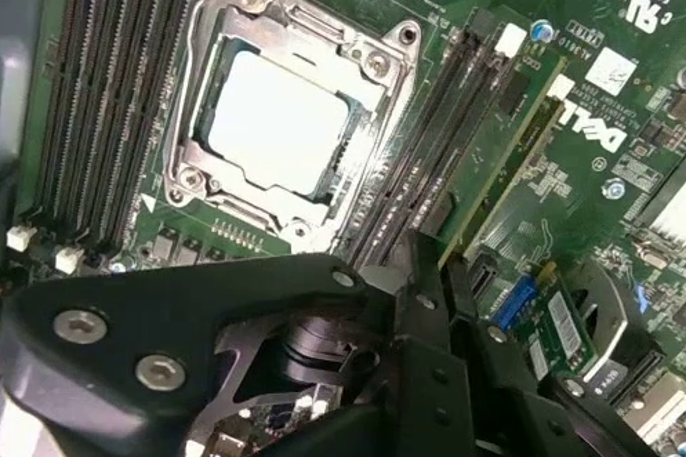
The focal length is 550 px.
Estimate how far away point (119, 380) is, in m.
0.067
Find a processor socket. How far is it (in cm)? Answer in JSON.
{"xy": [290, 100], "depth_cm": 19.1}
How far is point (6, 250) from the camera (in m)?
0.240
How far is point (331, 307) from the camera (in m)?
0.110
